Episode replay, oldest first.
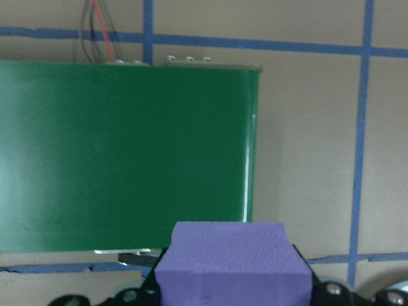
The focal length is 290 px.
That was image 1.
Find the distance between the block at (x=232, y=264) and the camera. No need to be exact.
Approx. 5 in
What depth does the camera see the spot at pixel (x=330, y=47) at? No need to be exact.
Approx. 12 in
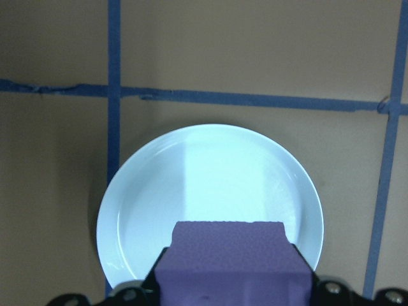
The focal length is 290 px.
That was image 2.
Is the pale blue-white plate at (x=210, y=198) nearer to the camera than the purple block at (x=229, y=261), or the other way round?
The purple block
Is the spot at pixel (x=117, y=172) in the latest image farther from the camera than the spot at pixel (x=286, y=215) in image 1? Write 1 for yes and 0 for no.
0
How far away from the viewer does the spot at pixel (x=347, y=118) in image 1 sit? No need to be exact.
Approx. 13 in
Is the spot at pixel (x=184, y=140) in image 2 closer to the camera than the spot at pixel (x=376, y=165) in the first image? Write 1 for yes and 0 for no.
1
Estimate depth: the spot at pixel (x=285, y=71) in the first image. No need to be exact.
Approx. 12 in
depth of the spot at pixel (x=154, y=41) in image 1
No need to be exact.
Approx. 12 in
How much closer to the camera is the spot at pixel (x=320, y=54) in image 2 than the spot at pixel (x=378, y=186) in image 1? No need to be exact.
4 in
